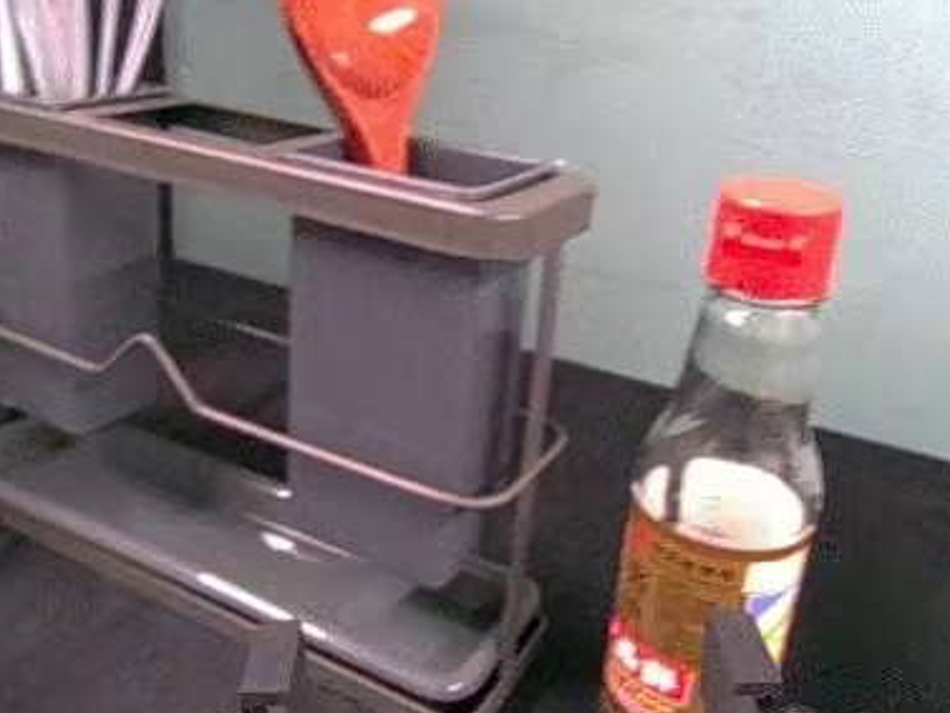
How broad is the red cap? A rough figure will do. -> About 3 centimetres.
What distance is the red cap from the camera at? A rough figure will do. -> About 23 centimetres.
